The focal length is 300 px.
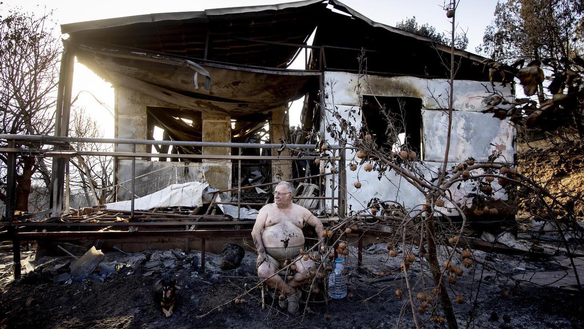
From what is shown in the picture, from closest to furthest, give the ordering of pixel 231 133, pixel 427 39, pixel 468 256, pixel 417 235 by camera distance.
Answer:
pixel 468 256
pixel 417 235
pixel 427 39
pixel 231 133

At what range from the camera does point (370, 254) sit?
628 centimetres

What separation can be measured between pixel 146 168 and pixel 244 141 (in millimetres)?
4594

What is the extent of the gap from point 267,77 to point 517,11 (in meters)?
13.7

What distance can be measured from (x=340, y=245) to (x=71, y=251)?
198 inches

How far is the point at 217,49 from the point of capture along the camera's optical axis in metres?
7.37

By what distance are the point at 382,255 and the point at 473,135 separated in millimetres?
3972

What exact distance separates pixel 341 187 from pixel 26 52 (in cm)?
994

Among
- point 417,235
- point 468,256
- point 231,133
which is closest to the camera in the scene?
point 468,256

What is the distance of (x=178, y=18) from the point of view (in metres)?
6.04

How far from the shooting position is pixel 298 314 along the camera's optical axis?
12.0ft

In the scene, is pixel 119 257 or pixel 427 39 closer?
pixel 119 257

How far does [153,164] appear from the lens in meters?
7.75

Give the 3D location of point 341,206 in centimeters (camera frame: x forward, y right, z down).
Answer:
(493, 80, 68)

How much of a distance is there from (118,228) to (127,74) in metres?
3.70

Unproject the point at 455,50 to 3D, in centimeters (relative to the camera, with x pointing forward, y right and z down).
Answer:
(684, 367, -255)

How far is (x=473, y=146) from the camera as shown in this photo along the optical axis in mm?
7625

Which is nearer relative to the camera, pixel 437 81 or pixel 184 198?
pixel 184 198

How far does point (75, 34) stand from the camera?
19.3ft

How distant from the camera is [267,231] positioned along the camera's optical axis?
3.92 m

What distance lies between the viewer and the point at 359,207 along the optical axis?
23.2 ft

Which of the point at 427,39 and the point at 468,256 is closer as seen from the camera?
the point at 468,256

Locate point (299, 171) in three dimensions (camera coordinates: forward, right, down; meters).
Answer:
(9.09, 0.21, 0.20)
